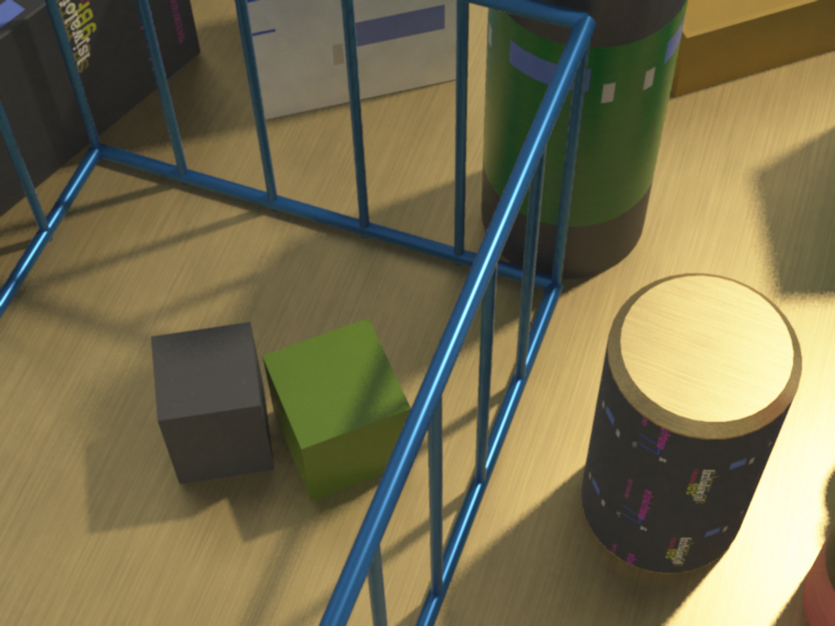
I want to know how far the block at (212, 403) is from the can at (686, 419). Use meters. Round it.
approximately 0.19 metres
Please identify which of the cube at (337, 406) and the can at (686, 419) is nearest the camera.
the can
Give me the depth of the point at (132, 95). Use meters. Round it.
approximately 0.71 metres
closer to camera: the block at (212, 403) or the point at (404, 139)?
the block at (212, 403)
Give the depth of the point at (524, 337) relative to the camera. Use meters. Round it.
approximately 0.59 metres
Length of the straight line joining the cube at (337, 406) and the point at (19, 109)? Use meters. Round it.
approximately 0.21 metres
depth of the point at (236, 376)
Use meters. Round it.
approximately 0.57 metres
How far is the point at (42, 337) from where the picture was taken? Use meters. Round it.
approximately 0.64 metres
